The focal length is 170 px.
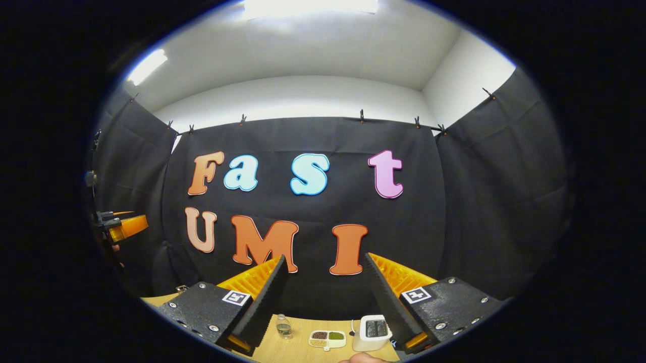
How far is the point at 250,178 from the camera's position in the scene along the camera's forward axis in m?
0.770

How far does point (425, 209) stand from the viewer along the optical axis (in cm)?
68.5

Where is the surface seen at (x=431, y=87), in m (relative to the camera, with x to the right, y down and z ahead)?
(1.546, -1.596, 1.489)

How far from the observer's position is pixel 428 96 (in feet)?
5.365

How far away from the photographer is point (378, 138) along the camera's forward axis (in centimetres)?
82.4

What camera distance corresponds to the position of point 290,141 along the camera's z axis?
83.8 cm

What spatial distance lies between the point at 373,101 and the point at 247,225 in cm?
205.8

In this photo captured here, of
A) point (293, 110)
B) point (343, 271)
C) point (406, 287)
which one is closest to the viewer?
point (406, 287)

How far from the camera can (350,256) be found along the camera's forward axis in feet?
2.122

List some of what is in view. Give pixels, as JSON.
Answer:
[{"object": "pale wooden tabletop", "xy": [303, 348]}]

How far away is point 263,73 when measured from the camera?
1.669 m

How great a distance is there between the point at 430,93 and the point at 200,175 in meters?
2.838

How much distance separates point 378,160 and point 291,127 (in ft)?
1.747

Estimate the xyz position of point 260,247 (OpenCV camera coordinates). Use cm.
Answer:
(-30.0, 33.3, 67.1)

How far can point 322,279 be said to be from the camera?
64.1 cm

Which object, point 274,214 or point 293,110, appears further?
point 293,110

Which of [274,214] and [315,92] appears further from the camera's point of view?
[315,92]

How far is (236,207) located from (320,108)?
5.066ft
